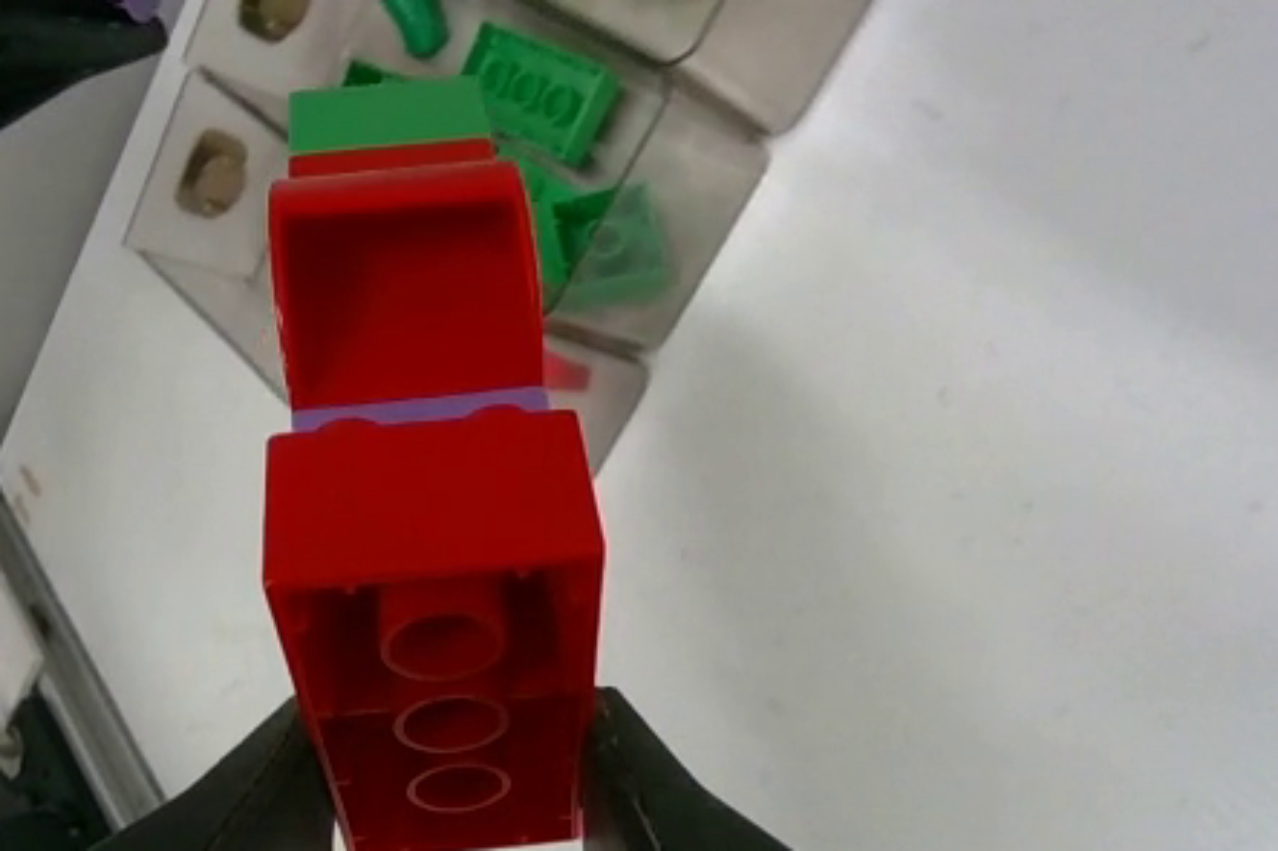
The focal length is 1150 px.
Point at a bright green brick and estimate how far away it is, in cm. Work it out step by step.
Pixel: (549, 99)
Edge pixels: (514, 136), (556, 47)
Size in pixels = √((556 - 514)² + (136 - 47)²) = 98 px
Real size ≈ 3.2 cm
Distance = focal length · real size / size in pixels = 1150 · 3.2 / 98 = 37.6 cm
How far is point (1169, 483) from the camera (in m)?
0.275
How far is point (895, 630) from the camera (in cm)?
31.9
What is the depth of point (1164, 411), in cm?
27.6
